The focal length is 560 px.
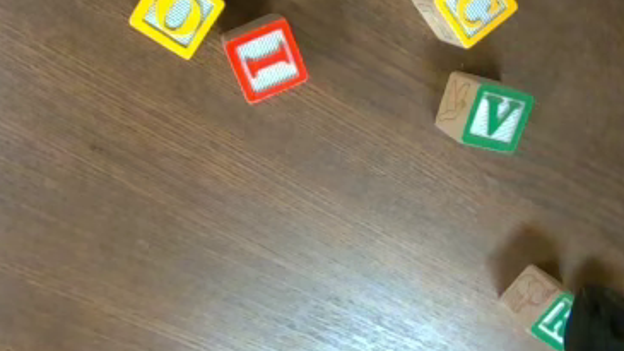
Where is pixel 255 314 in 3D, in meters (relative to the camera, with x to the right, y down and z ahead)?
(-0.033, 0.078, 0.322)

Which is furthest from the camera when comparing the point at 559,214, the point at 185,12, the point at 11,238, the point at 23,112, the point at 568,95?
the point at 559,214

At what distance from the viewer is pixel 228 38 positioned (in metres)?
0.236

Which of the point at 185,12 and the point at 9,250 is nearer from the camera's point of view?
the point at 185,12

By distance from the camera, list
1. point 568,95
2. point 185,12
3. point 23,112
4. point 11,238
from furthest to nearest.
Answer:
point 568,95, point 11,238, point 23,112, point 185,12

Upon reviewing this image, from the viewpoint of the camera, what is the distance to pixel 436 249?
0.330 m

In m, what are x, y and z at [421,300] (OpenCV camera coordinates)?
(0.063, 0.073, 0.341)

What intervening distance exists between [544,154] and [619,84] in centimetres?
5.4

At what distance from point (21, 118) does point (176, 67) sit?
8.0cm

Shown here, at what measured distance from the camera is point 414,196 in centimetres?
31.5

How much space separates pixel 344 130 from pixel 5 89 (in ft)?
0.555

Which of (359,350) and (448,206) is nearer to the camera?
(448,206)

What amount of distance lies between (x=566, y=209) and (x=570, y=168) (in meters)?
0.025

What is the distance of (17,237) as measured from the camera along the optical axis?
0.913 feet

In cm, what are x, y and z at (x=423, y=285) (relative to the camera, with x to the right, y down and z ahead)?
(6.3, 6.3, 33.7)

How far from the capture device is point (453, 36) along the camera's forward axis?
259 mm

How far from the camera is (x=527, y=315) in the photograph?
353 millimetres

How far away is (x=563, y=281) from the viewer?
356 millimetres

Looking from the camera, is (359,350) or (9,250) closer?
(9,250)

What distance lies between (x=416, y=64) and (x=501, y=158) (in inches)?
2.96

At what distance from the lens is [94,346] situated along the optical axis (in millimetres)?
310

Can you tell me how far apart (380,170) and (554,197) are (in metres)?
0.106

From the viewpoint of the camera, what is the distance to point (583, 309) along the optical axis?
93 mm
